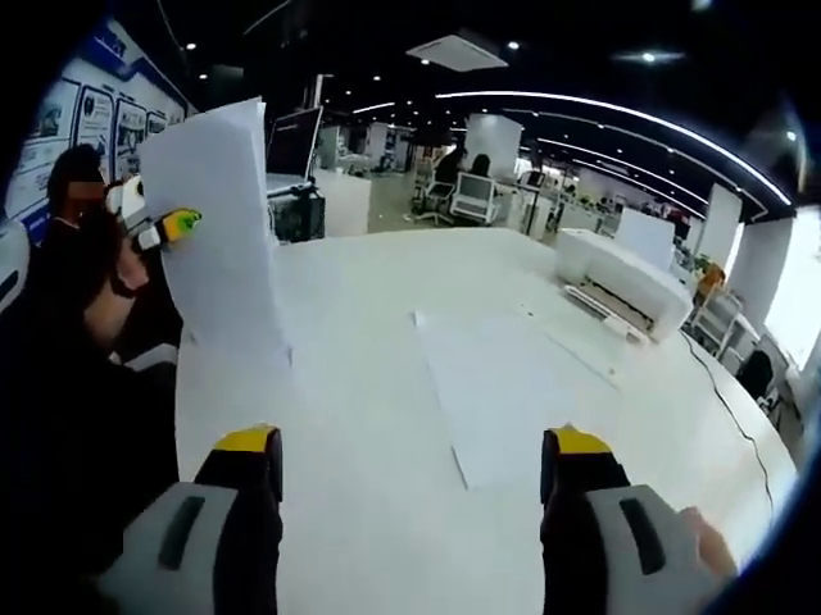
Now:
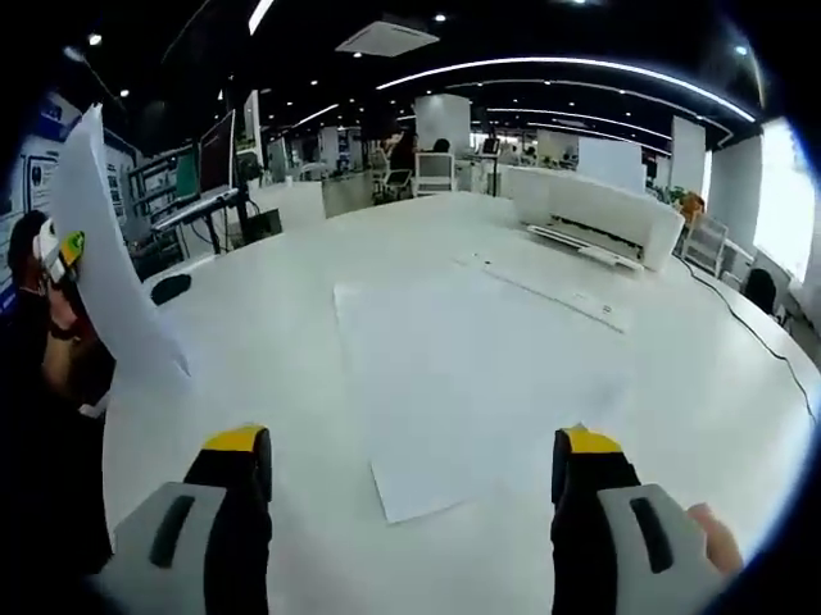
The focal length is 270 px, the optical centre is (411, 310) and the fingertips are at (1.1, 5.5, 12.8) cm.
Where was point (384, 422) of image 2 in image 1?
[460, 422]
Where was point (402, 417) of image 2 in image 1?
[472, 421]
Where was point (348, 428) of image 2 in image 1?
[436, 423]
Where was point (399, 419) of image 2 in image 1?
[470, 422]
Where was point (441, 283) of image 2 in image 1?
[494, 325]
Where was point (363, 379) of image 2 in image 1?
[444, 391]
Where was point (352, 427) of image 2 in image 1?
[439, 423]
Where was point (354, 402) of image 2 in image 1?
[439, 406]
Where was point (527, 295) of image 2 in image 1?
[556, 348]
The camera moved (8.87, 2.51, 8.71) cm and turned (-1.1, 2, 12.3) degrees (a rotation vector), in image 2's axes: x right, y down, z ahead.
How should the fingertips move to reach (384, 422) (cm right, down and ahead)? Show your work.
Match in image 1: (460, 422)
Lens distortion: too large to triangulate
Estimated depth ≈ 18.8 cm
Right of the camera ≈ -2.0 cm
Down from the camera ≈ 8.3 cm
From the fingertips = (right, down, depth) - fingertips = (-2.0, 8.3, 18.8) - (1.1, 5.5, 12.8) = (-3.1, 2.8, 6.0) cm
Would closing now pinch that exact spot? no
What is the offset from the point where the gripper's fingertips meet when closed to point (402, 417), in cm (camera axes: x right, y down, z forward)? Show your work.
Match in image 1: (472, 421)
Lens distortion: too large to triangulate
Estimated depth ≈ 19.2 cm
Right of the camera ≈ -0.7 cm
Down from the camera ≈ 8.0 cm
From the fingertips = (right, down, depth) - fingertips = (-0.7, 8.0, 19.2) - (1.1, 5.5, 12.8) = (-1.8, 2.5, 6.4) cm
Would closing now pinch that exact spot? no
